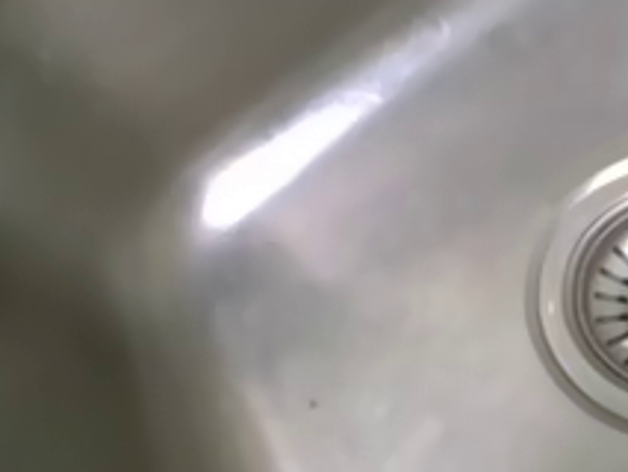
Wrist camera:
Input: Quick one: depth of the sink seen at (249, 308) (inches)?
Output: 17 in
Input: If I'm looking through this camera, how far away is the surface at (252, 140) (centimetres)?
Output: 43 cm
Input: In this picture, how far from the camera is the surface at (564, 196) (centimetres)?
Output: 39 cm
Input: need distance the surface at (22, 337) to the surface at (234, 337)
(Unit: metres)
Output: 0.10 m
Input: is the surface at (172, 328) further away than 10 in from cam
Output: Yep
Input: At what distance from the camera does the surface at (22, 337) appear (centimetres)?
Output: 35 cm
